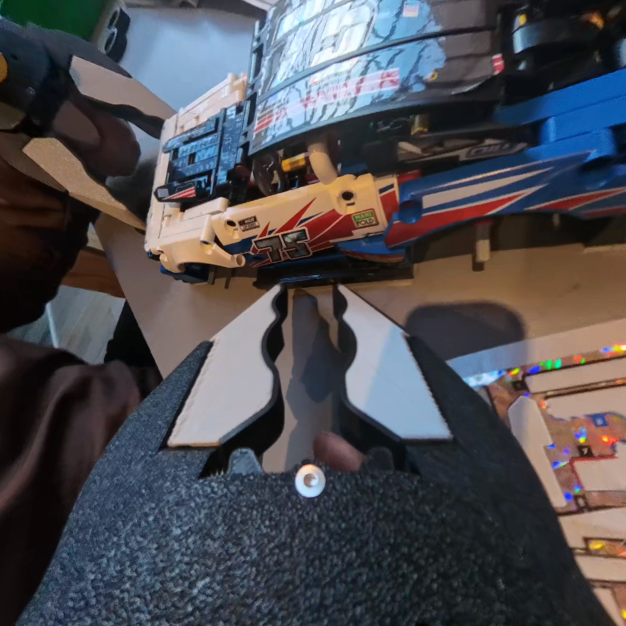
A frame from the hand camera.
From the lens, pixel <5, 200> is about 26.8 centimeters away.
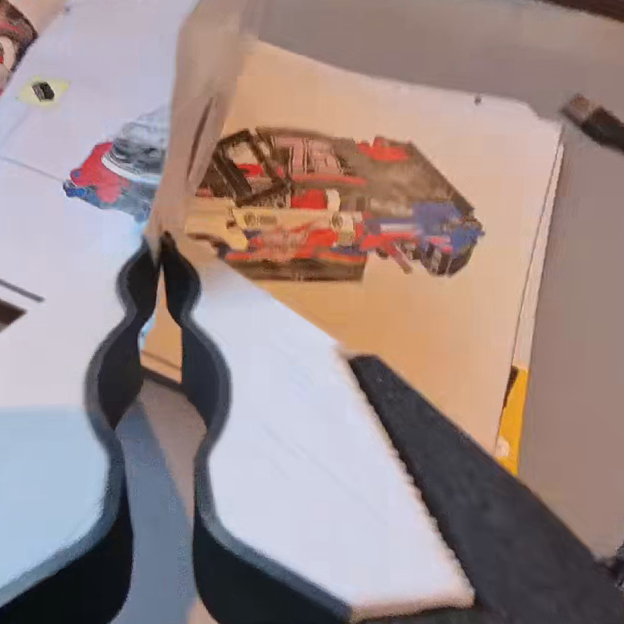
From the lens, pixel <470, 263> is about 31.5 centimeters away.
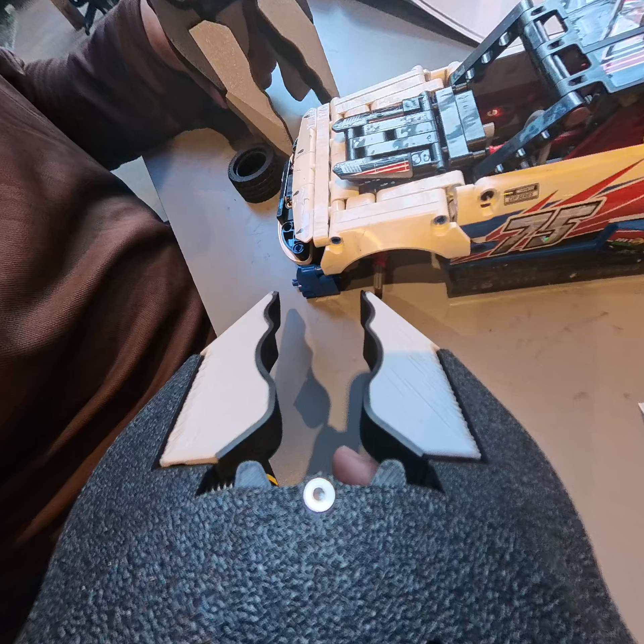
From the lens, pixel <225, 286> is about 21.0 centimeters away.
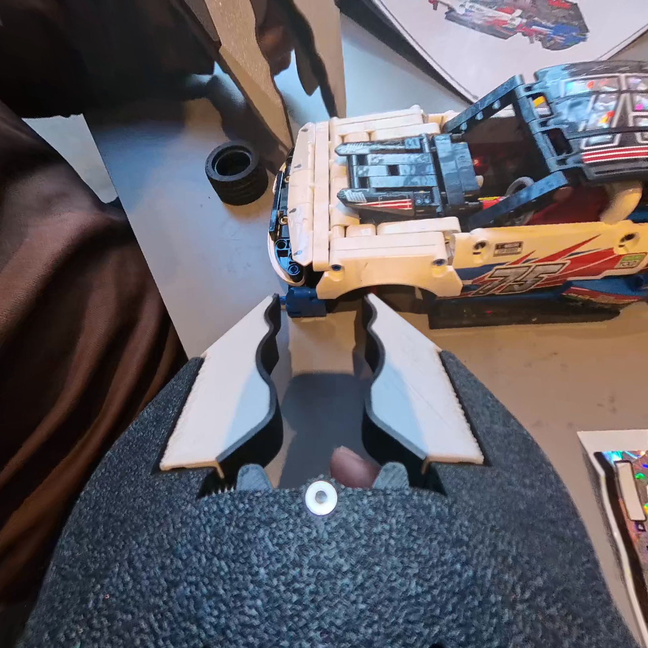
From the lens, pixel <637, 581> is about 11.5 centimeters away.
